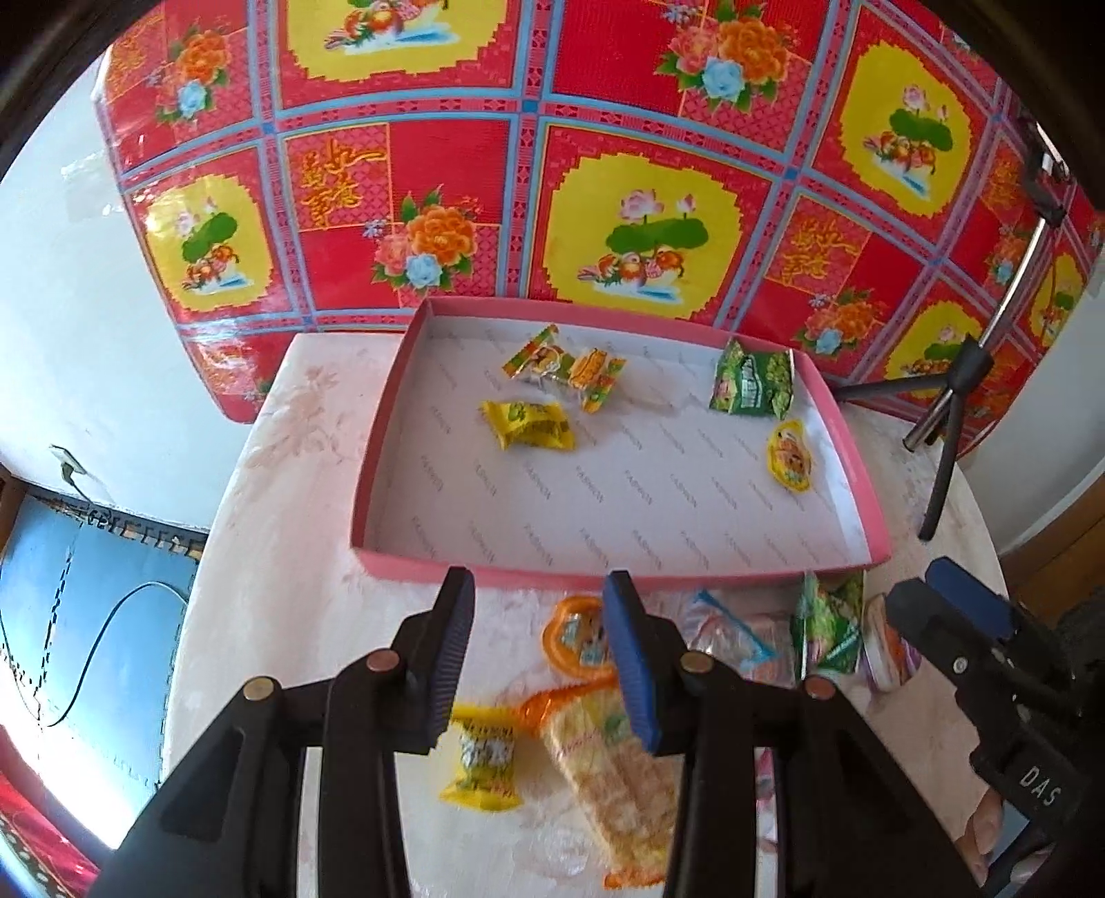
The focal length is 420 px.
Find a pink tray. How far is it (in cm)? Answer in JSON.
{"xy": [621, 507], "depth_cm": 21.0}
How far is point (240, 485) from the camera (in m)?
0.19
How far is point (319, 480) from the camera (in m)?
0.20
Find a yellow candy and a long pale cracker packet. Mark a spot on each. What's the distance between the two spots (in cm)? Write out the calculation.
Yellow candy: at (529, 425), depth ≈ 21.2 cm
Long pale cracker packet: at (615, 774), depth ≈ 12.2 cm
Offset in the image plane ≈ 13.6 cm
Depth offset = 21.2 - 12.2 = 9.0 cm
Straight-line distance = √(offset in the image plane² + depth offset²) = √(13.6² + 9.0²) = 16.3 cm
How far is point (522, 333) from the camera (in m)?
0.27
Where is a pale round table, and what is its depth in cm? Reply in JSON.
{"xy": [291, 595], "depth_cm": 16.4}
